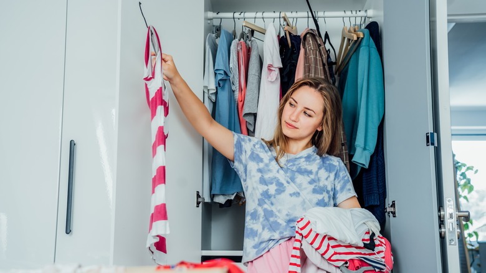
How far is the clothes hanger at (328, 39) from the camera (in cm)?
242.0
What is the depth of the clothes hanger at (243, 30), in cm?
239.5
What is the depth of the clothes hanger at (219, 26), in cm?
256.6
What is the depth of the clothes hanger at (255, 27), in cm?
229.8
